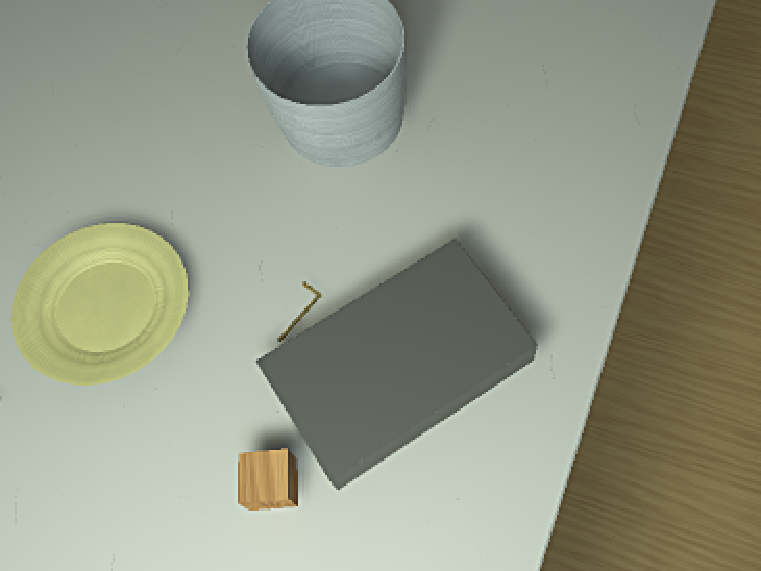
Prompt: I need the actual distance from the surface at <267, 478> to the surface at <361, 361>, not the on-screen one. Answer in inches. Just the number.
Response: 4.4

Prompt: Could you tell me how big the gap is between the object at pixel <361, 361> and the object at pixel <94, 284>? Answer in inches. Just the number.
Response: 3.2

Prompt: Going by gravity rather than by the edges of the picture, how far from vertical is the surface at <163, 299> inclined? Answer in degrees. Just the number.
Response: 68

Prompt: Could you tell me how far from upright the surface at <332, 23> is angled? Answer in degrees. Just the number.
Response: 5

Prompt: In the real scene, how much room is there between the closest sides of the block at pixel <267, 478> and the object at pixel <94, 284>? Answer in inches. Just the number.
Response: 4.6

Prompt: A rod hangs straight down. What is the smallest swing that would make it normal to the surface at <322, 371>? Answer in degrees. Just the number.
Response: 0

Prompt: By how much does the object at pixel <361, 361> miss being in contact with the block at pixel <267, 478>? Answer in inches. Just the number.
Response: 0.5

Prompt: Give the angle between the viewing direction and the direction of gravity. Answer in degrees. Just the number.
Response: 25

